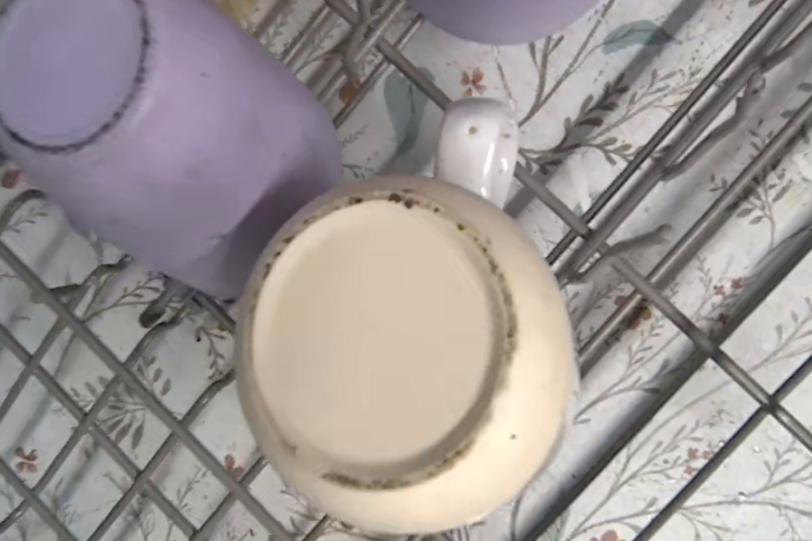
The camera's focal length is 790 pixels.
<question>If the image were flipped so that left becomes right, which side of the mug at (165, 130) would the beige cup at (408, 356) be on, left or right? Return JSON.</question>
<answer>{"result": "left"}</answer>
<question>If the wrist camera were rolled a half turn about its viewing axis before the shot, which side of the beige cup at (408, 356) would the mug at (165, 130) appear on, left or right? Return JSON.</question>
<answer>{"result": "right"}</answer>
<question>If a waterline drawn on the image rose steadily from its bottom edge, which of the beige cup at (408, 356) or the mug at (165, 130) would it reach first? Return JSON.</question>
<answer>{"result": "the beige cup"}</answer>
